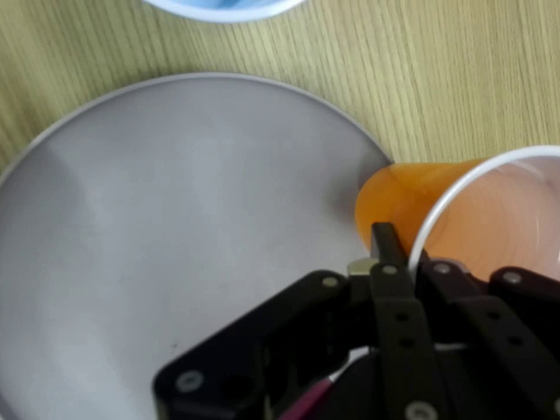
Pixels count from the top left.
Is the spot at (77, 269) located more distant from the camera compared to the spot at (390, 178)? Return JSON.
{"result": true}
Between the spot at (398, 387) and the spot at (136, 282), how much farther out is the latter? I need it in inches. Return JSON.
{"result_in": 7.1}
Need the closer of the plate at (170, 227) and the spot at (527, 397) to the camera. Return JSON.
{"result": "spot at (527, 397)"}
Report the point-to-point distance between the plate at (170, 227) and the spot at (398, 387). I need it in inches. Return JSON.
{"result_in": 7.8}
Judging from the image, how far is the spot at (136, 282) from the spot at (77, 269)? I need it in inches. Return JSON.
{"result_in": 1.2}
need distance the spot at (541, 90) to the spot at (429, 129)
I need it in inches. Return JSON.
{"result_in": 3.6}
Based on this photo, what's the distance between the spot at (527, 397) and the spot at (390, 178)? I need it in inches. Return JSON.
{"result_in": 5.9}
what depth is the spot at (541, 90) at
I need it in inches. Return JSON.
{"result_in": 11.3}
